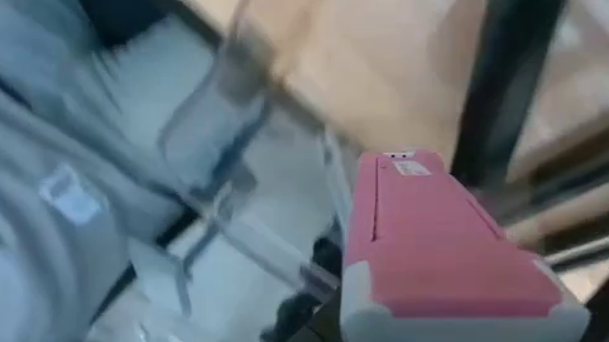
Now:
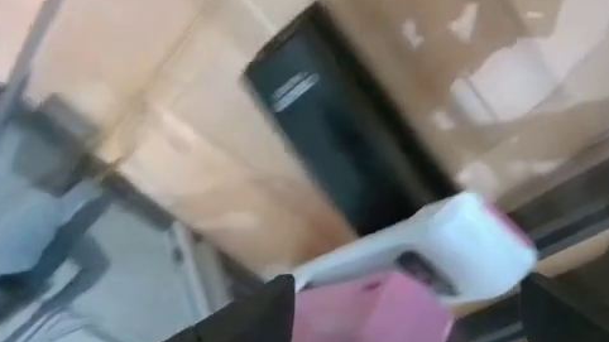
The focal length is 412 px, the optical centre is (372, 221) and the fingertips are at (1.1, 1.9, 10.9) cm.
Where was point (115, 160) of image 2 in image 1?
[283, 73]
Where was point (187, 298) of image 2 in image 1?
[336, 195]
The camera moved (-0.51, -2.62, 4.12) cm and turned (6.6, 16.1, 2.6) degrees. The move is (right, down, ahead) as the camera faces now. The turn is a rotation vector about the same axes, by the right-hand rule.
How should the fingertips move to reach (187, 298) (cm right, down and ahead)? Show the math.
Same point in image 1: (336, 195)
Lens distortion: small
Without the rotation = (336, 195) rotated by (-6.6, -16.1, -2.6) degrees = (213, 247)
Parallax in y = 247 - 298 = -51 px
Pixels from centre = 247 - 221 = 26 px
Depth = (focal length * move down - pixels from centre * move ahead) / parallax = (412 * (-2.62) - 26 * 4.12) / (-51) = (-1079.44 - 107.12) / (-51) = -1186.56 / (-51) = 23.3 cm
Right of the camera = (x - centre x) * depth / focal length = (187 - 372) * 23.3 / 412 = -10.5 cm
Down from the camera = (y - centre y) * depth / focal length = (298 - 221) * 23.3 / 412 = 4.4 cm
From the fingertips = (right, down, depth) - fingertips = (-10.5, 4.4, 23.3) - (1.1, 1.9, 10.9) = (-11.6, 2.5, 12.4) cm
Between the fingers? no
